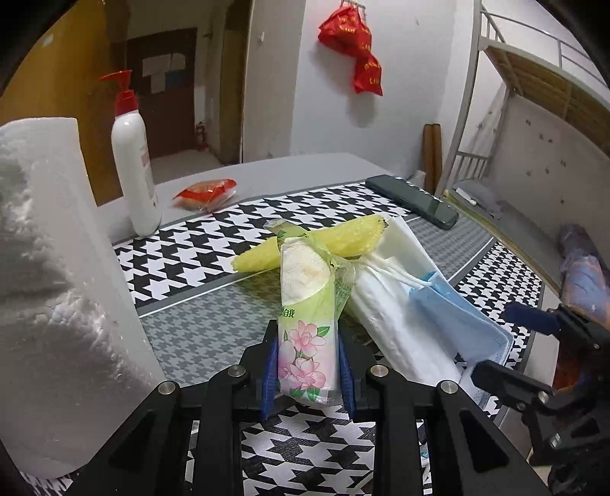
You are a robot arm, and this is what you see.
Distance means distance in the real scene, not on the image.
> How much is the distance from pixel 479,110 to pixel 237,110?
246.5 cm.
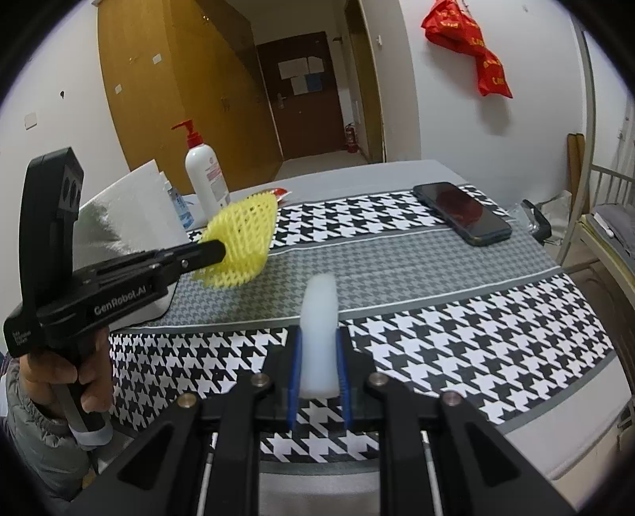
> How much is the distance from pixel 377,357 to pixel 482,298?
11.6 cm.
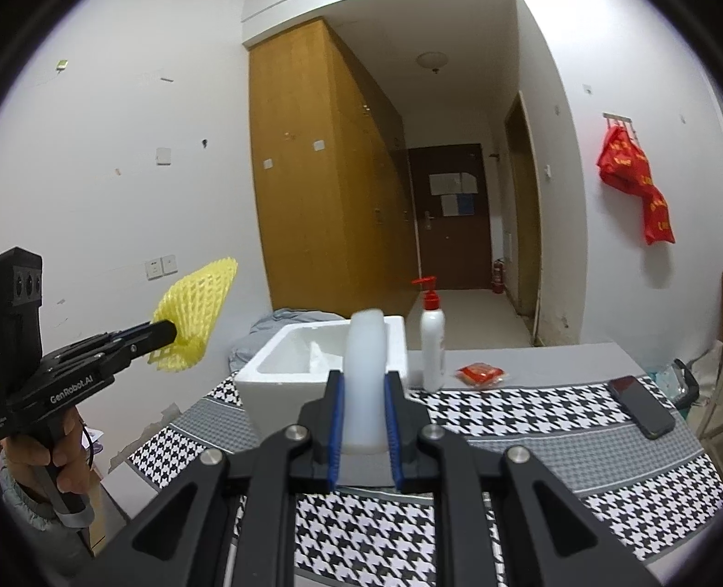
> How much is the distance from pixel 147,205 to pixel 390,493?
134.2 cm.
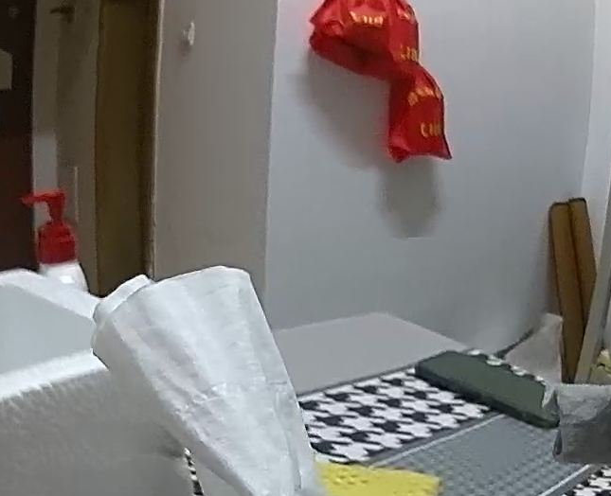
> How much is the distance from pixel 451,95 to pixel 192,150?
86.0 cm.
